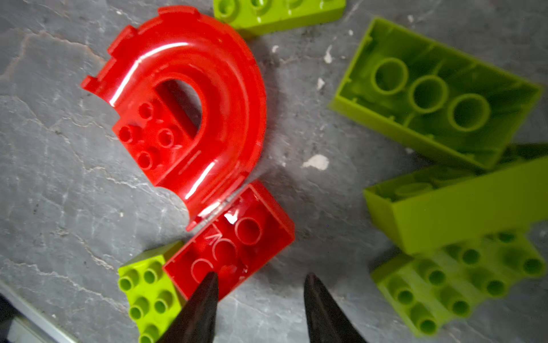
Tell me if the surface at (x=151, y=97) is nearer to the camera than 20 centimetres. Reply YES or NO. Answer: YES
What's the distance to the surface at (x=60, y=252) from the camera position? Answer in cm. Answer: 14.1 centimetres
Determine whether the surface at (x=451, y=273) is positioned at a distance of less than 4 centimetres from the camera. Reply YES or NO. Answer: NO
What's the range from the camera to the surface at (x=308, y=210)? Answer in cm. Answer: 10.7 centimetres
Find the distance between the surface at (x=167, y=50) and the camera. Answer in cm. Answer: 10.3 centimetres
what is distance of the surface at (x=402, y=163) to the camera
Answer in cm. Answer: 9.7 centimetres
